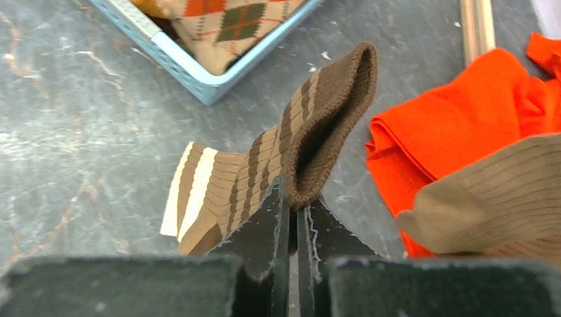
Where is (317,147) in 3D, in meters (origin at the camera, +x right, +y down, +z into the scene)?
(0.011, -0.004, 0.123)

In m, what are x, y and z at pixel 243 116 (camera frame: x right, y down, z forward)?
(-0.036, -0.043, 0.409)

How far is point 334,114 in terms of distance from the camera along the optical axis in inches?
4.80

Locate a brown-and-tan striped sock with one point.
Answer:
[279, 155]

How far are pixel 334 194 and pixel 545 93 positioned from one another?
280 millimetres

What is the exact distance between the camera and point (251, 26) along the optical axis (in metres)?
0.339

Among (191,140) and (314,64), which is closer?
(191,140)

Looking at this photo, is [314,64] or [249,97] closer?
[249,97]

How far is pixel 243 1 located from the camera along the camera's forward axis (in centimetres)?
33.8

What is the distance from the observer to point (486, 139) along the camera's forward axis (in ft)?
1.399

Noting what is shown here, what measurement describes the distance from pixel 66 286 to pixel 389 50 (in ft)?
1.595

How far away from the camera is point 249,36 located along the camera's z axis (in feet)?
1.109

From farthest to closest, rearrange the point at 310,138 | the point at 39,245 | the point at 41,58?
the point at 41,58
the point at 39,245
the point at 310,138

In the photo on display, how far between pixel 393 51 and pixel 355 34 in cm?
5.2

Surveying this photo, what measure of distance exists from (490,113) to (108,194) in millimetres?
393

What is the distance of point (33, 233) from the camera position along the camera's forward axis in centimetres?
33.9

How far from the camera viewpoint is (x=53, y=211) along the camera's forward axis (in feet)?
1.137

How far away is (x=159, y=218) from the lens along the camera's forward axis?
1.203 feet
